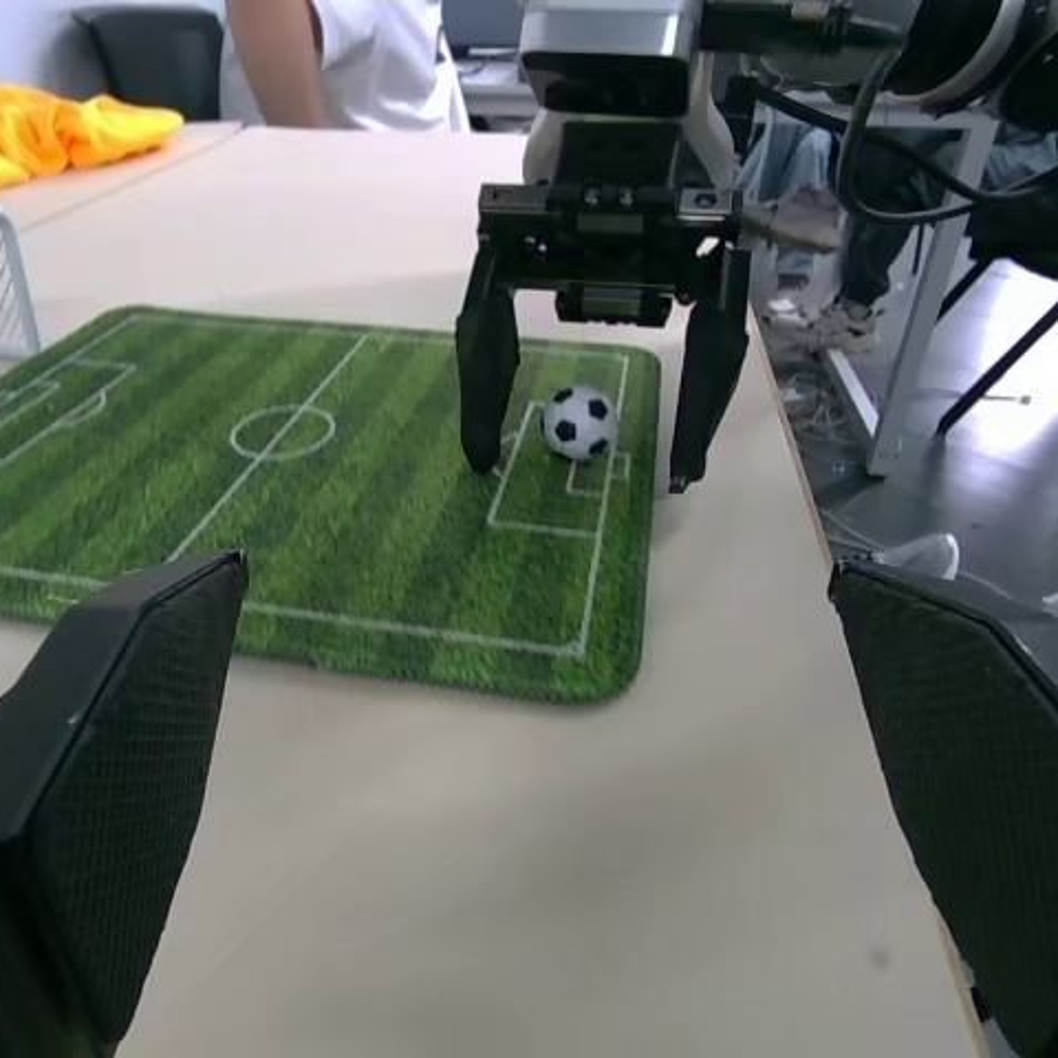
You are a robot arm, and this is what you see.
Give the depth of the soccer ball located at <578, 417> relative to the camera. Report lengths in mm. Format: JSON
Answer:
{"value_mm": 255}
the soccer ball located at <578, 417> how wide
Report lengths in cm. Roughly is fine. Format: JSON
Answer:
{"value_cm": 2}
